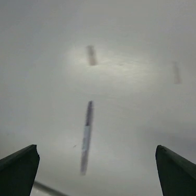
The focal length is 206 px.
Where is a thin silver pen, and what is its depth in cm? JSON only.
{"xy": [86, 137], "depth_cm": 38.2}
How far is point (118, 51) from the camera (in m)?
0.338
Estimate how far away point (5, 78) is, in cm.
42.6
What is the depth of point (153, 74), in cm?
32.6
